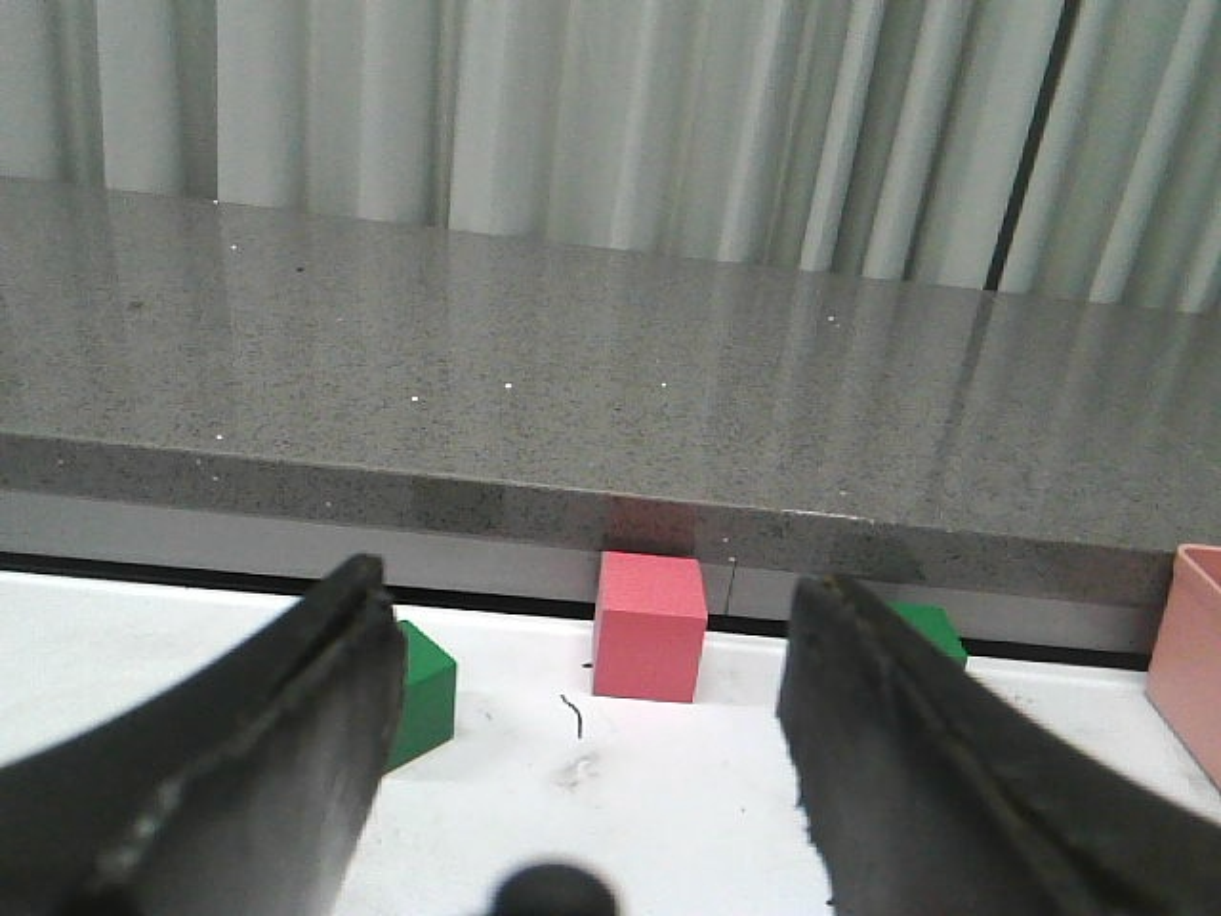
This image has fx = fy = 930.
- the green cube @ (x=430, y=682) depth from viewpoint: 47.0 cm
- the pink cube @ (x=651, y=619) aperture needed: 6.0 cm
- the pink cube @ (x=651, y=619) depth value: 51.9 cm
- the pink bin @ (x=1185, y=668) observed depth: 55.8 cm
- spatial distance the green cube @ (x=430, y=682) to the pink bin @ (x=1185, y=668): 44.0 cm
